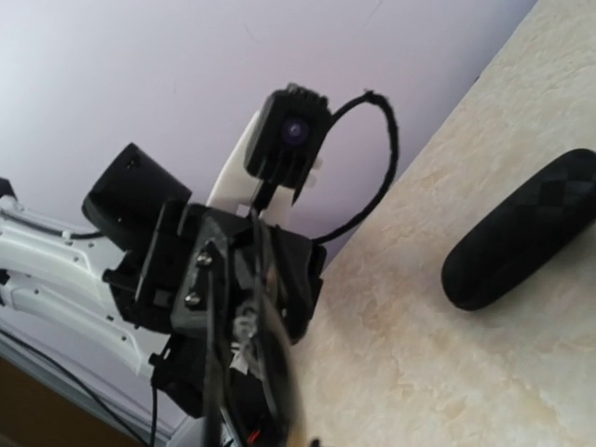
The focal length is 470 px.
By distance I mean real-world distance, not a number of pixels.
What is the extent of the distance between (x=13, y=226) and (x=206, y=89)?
34.6 cm

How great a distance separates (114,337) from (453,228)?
0.370 metres

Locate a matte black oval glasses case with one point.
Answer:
[521, 234]

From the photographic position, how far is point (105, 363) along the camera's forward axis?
2.225 feet

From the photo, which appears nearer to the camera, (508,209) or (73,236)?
(508,209)

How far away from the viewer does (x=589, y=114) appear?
391 millimetres

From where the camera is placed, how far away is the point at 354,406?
0.423 m

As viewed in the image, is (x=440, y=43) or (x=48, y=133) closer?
(x=48, y=133)

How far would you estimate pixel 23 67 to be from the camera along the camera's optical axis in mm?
605

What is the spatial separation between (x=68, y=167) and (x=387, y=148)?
1.570 ft

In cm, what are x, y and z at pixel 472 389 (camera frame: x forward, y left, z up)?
(31.9, -12.9, -11.9)

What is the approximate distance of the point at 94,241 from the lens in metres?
0.402

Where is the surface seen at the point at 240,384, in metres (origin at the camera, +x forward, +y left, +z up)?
(0.531, 0.061, -0.185)

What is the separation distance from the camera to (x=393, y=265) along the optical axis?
0.532 meters

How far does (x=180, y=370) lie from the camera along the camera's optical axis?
0.467 metres

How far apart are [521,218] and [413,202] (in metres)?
0.255

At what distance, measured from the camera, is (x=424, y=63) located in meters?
0.702

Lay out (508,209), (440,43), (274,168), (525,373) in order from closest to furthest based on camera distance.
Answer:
(274,168)
(525,373)
(508,209)
(440,43)
